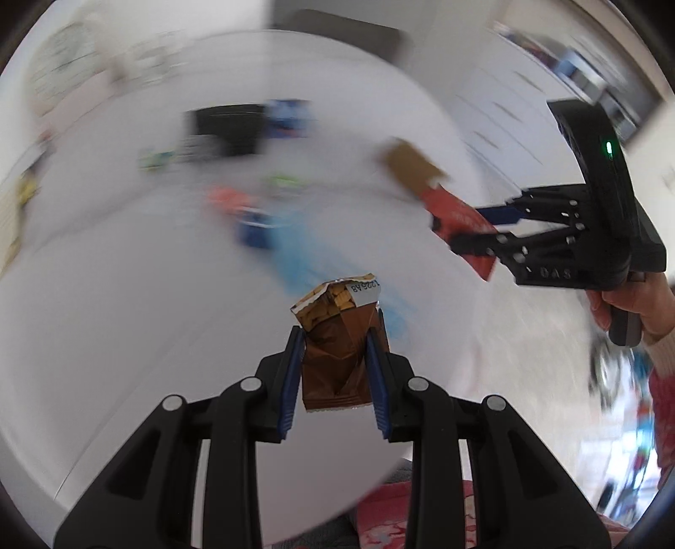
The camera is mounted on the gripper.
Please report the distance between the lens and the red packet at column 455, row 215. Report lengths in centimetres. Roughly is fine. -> 18 centimetres
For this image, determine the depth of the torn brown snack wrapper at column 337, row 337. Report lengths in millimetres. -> 113 millimetres
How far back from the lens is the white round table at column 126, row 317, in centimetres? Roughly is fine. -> 21 centimetres
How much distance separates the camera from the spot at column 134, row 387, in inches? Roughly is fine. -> 8 inches
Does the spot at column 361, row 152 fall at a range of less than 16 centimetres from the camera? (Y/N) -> N
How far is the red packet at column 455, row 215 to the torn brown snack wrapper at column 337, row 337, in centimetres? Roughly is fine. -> 14 centimetres
